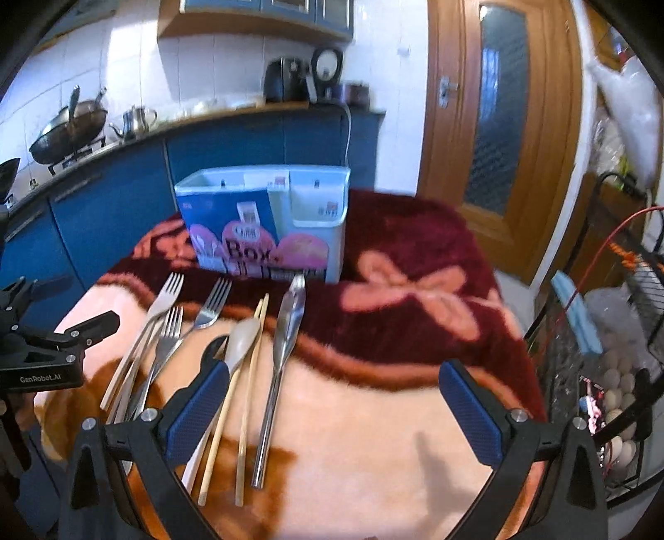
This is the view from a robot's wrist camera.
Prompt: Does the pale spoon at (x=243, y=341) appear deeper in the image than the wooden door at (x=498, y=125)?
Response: No

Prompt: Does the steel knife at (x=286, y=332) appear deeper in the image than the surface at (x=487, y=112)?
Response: No

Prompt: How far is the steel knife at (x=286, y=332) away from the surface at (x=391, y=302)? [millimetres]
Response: 105 millimetres

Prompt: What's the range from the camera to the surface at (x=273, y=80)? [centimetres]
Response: 92.8 centimetres

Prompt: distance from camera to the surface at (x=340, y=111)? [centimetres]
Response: 102.1 centimetres

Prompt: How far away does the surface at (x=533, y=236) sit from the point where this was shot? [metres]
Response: 1.073 metres

